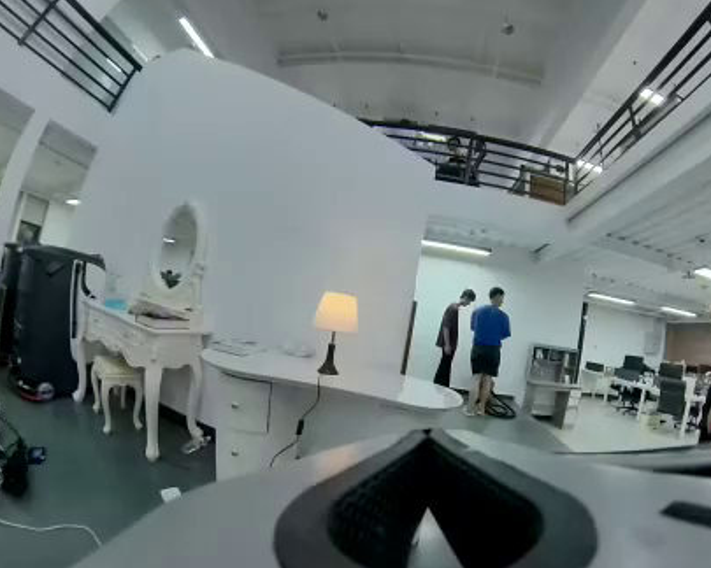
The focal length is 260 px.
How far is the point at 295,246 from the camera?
1.680m

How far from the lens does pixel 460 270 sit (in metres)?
4.041

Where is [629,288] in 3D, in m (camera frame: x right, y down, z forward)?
(5.410, 0.001, 3.572)

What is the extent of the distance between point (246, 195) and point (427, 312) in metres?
3.111

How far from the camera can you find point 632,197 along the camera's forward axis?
58.91 inches

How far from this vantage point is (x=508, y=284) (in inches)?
150.28

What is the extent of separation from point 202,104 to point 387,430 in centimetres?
293.7

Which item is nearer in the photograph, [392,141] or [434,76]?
[392,141]

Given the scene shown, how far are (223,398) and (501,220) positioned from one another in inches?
125.70

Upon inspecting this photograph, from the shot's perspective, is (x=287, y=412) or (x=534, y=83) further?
(x=534, y=83)

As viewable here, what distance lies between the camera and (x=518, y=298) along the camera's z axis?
12.274 ft

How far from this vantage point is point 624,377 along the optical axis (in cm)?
346.9

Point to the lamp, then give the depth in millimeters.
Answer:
(336, 318), 1143 millimeters

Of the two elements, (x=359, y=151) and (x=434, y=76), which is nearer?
(x=359, y=151)

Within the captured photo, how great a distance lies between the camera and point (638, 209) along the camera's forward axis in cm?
154.2

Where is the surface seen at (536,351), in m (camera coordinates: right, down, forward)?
(2.810, 1.068, 3.458)

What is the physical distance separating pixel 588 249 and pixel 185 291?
475.5 centimetres

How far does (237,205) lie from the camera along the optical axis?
1833 millimetres
